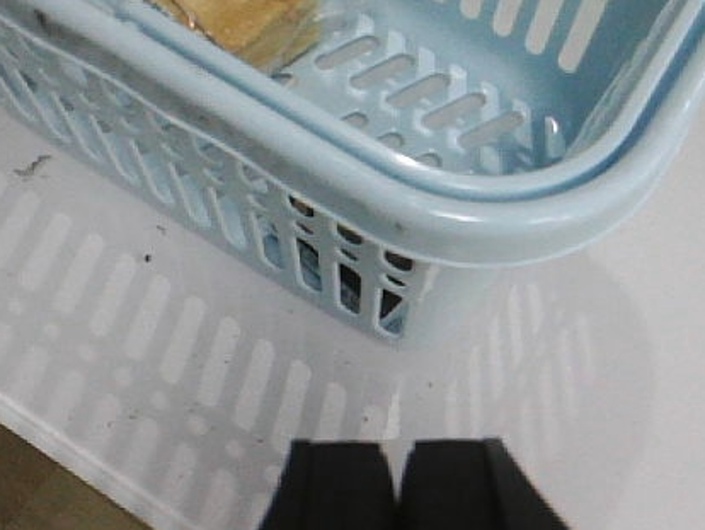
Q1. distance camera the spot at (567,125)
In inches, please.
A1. It's 16.8 inches away.

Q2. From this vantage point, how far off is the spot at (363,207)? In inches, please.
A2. It's about 8.1 inches away.

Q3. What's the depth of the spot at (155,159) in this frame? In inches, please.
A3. Roughly 13.7 inches.

